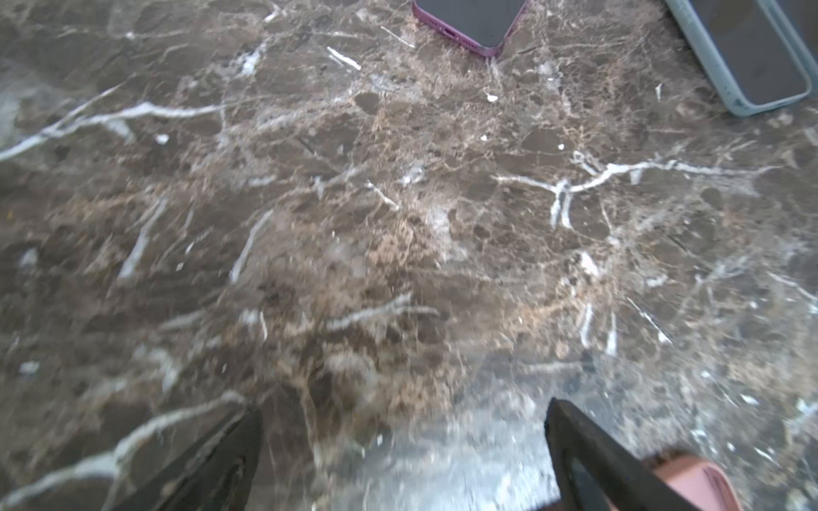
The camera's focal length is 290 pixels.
Operator: Is the purple phone at (x=475, y=22) beyond a 4.4 inches straight-line reach from the fingertips of the gripper?
Robot: Yes
Operator: What horizontal direction in the frame should the pink phone case at (x=490, y=52) be shifted so that it lines up with the gripper?
Robot: left
Operator: To widen the gap from the pink phone case at (x=490, y=52), which vertical direction should the gripper move in the picture?
Robot: down
